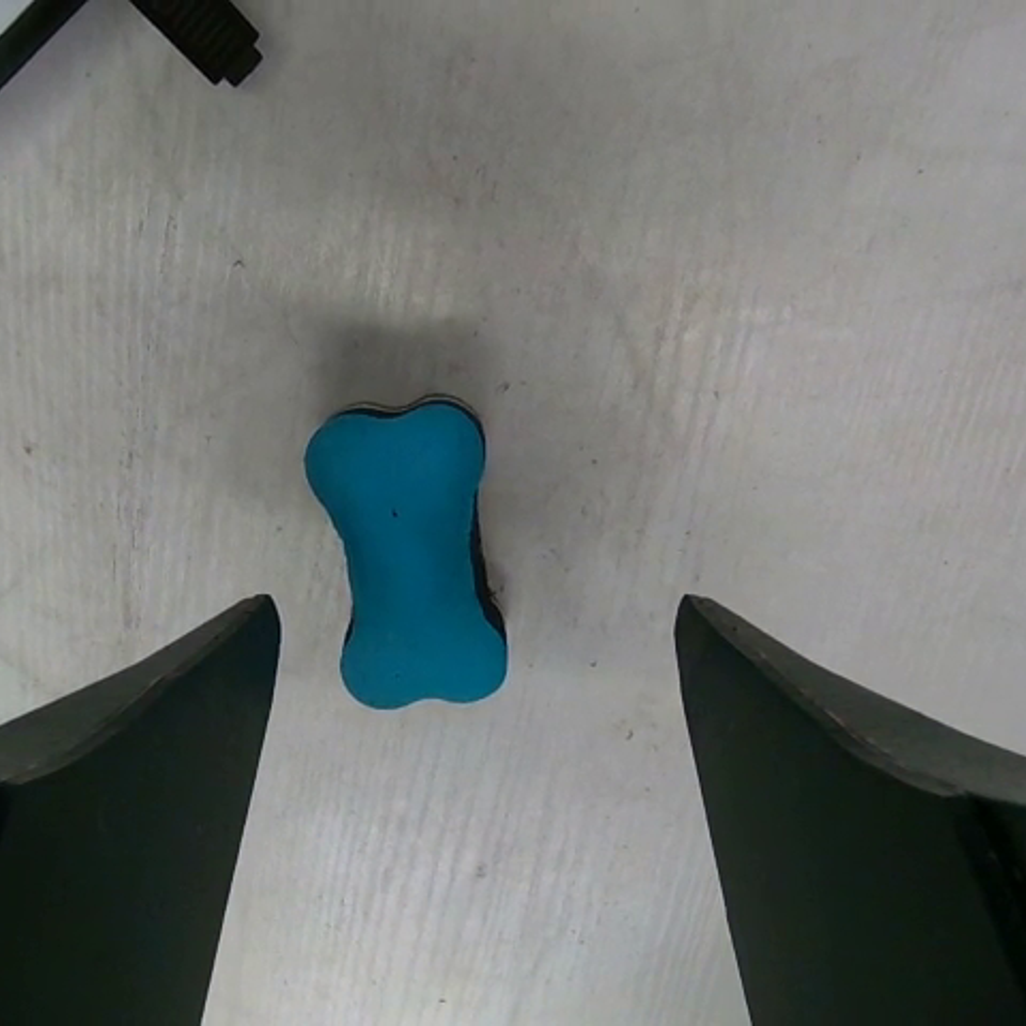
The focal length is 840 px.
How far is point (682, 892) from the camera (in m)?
0.240
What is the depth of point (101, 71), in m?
0.178
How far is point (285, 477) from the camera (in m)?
0.204
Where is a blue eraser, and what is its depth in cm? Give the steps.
Location: (396, 475)
Opposite edges: (390, 409), (420, 698)
Span in the image = √((420 - 390)² + (698 - 409)²) = 291 px
Real span ≈ 6.9 cm
Depth = focal length · real span / span in the image = 840 · 6.9 / 291 = 19.9 cm
